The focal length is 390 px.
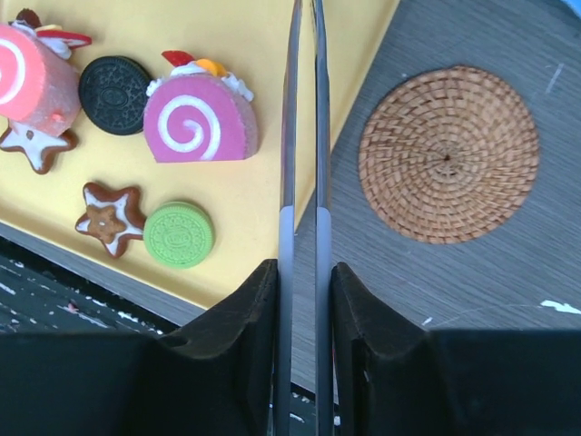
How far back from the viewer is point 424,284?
26.2cm

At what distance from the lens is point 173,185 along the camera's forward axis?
0.262 metres

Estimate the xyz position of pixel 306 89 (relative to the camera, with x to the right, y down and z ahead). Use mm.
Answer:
(10, -77, 235)

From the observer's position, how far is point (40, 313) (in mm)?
307

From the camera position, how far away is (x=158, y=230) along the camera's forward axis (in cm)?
25.6

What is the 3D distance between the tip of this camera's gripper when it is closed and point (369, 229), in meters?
0.118

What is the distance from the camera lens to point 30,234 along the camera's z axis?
0.271 m

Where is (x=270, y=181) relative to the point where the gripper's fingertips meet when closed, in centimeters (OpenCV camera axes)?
(-1.8, -4.3, 10.4)

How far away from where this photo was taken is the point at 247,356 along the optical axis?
0.076 meters

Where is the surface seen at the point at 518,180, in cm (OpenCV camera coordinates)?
(13.9, -2.3, 23.0)

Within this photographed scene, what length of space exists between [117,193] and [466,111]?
0.729ft

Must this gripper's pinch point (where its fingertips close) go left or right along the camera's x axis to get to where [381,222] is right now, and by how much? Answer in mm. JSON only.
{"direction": "right", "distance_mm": 55}

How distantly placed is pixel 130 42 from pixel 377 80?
14.9 centimetres

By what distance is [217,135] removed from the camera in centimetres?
21.3

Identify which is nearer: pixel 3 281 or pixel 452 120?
pixel 452 120

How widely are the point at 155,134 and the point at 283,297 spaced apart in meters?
0.139

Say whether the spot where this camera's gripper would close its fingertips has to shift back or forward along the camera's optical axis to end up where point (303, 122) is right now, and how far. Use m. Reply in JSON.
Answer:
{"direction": "forward", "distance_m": 0.091}

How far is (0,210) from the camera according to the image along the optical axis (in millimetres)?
276

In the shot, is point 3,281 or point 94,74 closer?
point 94,74

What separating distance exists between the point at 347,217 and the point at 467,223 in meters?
0.076

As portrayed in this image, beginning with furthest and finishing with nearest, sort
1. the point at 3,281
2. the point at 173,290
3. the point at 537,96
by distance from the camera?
1. the point at 3,281
2. the point at 173,290
3. the point at 537,96

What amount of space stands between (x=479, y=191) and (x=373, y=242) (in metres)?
0.073

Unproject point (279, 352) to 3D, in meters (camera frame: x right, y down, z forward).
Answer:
(-0.003, 0.038, 0.112)

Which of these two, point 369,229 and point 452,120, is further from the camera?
point 369,229

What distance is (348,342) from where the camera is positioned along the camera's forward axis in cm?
8.3

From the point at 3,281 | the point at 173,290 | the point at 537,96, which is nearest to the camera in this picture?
the point at 537,96

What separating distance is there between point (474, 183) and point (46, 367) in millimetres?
243
